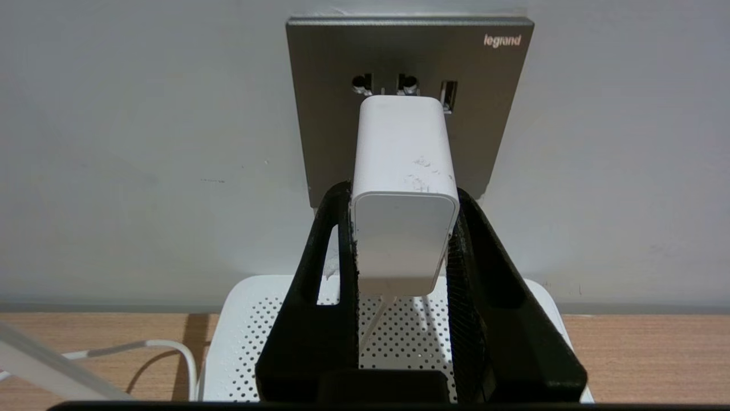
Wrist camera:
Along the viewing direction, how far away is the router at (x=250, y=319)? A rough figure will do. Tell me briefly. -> From the viewpoint of this photo, the router at (x=250, y=319) is 22 cm away.
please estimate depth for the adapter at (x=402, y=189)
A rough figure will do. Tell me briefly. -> From the viewpoint of this photo, the adapter at (x=402, y=189) is 10 cm away.
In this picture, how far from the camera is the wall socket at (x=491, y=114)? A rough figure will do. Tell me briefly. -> The wall socket at (x=491, y=114) lies at roughly 15 cm from the camera.
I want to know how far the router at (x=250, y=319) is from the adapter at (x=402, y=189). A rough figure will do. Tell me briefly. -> As the crow flies, the router at (x=250, y=319) to the adapter at (x=402, y=189) is 16 cm.
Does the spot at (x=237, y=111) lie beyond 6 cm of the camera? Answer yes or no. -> Yes
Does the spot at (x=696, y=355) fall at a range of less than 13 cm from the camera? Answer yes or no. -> No
